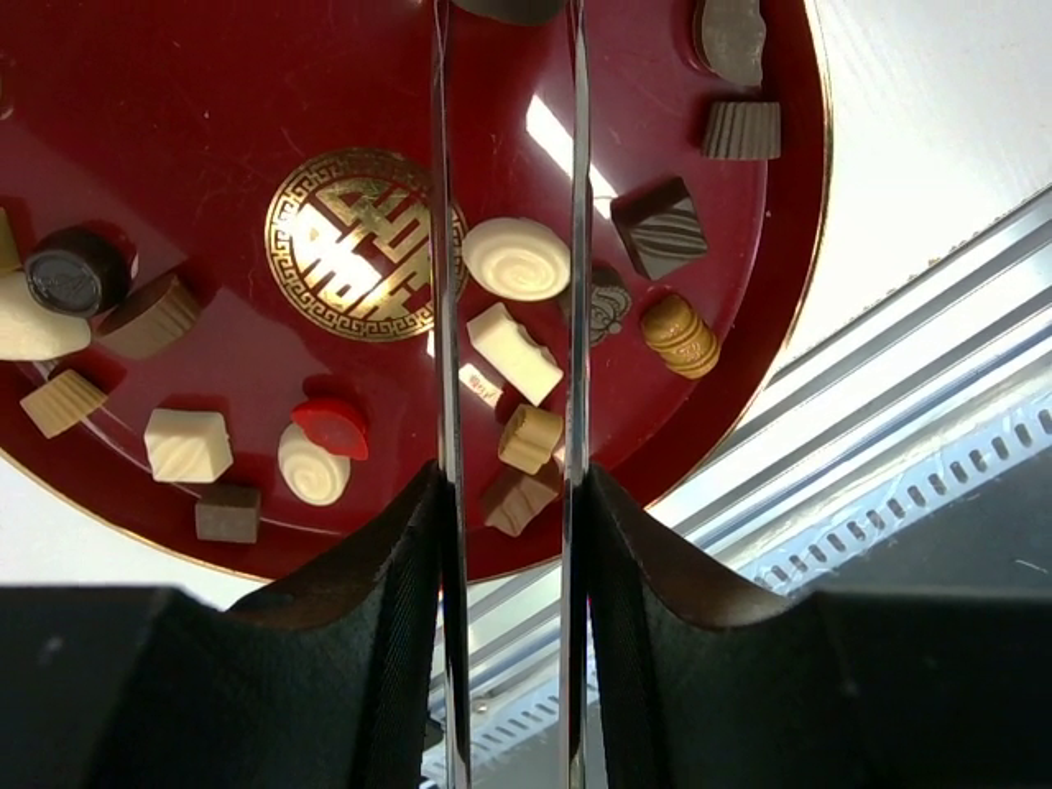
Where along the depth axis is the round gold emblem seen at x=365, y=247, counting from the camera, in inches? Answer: 8.8 in
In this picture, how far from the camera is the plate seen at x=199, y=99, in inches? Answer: 7.6 in
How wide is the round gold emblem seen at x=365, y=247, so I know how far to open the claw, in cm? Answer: 5.5 cm
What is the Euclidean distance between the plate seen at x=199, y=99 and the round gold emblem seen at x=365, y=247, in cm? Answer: 6.5 cm
